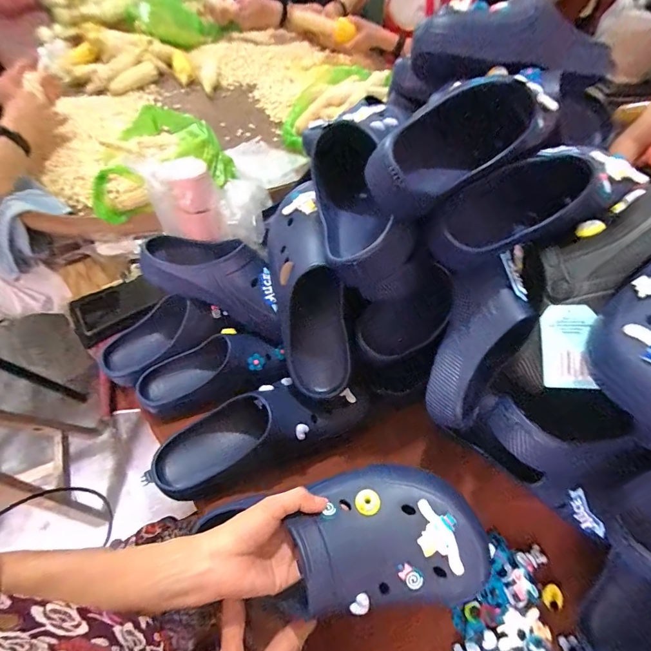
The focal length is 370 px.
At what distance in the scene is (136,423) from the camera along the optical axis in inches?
49.19

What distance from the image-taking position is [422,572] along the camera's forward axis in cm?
33.4

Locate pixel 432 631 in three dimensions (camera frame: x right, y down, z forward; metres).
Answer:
(0.129, 0.367, 0.438)

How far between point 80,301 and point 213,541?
0.59m

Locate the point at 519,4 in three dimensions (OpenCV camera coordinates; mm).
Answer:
(259, -428, 487)

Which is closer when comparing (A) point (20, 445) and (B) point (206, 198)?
(B) point (206, 198)

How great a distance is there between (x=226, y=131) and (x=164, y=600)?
46.31 inches

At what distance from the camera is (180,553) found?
1.057 ft

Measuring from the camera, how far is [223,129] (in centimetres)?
112.7

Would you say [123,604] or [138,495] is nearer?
[123,604]

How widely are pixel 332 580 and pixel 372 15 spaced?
1.81m

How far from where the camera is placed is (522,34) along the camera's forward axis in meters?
0.49

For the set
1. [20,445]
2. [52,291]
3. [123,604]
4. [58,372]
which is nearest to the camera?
[123,604]

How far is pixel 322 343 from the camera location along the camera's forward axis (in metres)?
0.49

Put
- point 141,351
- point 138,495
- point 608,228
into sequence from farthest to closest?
point 138,495 > point 141,351 > point 608,228

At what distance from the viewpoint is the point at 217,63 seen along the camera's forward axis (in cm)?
127.2

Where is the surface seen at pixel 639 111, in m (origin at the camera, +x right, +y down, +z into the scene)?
(0.892, -0.609, 1.038)

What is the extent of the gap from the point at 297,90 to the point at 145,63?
55.4cm

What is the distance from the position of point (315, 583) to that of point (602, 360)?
0.30 meters

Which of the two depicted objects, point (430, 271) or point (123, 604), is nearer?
point (123, 604)

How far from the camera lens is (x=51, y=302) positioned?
972 mm

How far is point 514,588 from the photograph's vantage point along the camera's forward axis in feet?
1.42

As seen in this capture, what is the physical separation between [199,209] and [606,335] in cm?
54.8
